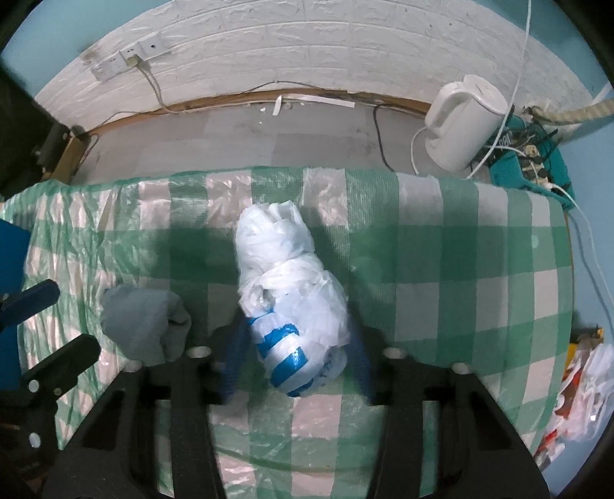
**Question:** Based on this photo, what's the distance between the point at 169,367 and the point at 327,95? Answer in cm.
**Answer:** 73.1

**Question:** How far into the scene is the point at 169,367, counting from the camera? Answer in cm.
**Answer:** 7.0

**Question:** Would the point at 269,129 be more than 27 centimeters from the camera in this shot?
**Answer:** yes

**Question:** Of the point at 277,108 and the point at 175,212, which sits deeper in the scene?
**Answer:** point at 277,108

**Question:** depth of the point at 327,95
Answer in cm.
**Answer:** 59.0

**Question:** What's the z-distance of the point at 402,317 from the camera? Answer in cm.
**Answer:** 12.7

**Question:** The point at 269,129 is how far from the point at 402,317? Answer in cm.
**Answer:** 62.4

